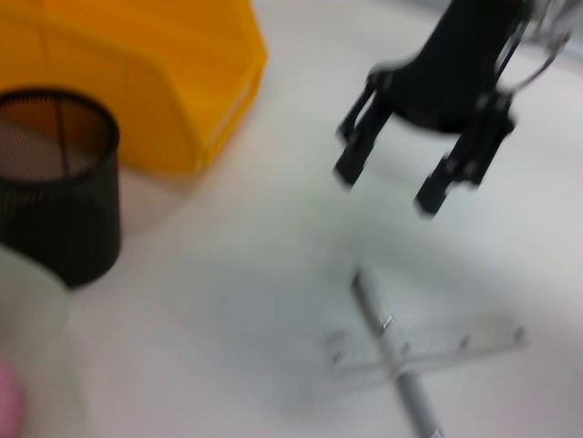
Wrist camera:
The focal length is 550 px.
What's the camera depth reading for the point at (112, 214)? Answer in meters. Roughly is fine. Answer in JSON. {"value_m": 0.34}
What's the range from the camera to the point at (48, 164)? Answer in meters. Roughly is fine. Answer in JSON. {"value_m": 0.37}
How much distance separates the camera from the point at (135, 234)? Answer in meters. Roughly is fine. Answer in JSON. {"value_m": 0.40}
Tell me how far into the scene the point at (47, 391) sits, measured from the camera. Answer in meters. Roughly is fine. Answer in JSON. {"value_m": 0.27}
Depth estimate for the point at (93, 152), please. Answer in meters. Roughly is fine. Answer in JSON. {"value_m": 0.36}
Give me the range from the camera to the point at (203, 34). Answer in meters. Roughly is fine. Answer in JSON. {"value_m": 0.48}
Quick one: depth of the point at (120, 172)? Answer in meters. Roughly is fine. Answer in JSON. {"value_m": 0.43}
